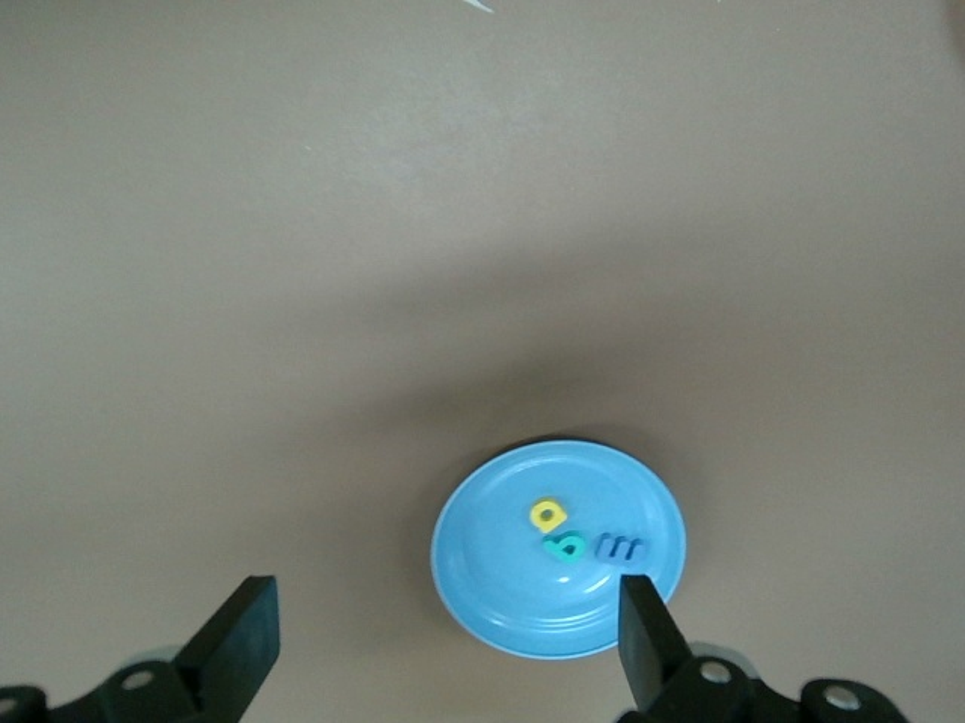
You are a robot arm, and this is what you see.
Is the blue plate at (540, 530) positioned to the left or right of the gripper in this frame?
right
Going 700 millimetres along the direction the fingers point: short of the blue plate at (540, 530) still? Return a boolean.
false
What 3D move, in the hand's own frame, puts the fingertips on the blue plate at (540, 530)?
53 millimetres right, 95 millimetres down and 298 millimetres forward
